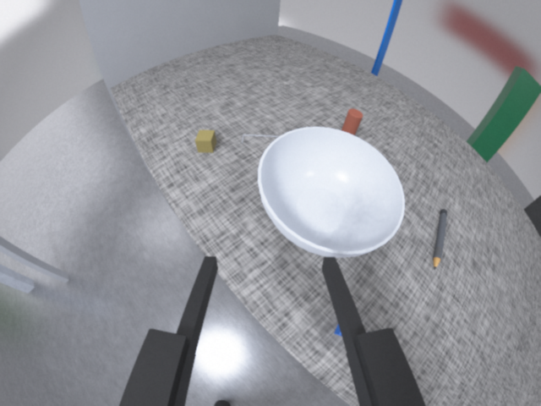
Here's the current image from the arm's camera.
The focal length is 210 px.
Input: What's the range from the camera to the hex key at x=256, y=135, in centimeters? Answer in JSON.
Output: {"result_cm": 37.9}
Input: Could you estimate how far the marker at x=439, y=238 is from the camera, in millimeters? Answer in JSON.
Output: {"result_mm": 273}
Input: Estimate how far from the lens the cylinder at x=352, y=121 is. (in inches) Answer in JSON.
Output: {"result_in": 13.1}
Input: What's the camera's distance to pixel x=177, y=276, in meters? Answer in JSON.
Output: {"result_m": 1.081}
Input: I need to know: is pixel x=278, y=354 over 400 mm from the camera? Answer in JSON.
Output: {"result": true}
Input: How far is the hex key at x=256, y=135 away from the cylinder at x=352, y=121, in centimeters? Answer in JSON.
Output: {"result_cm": 17.6}
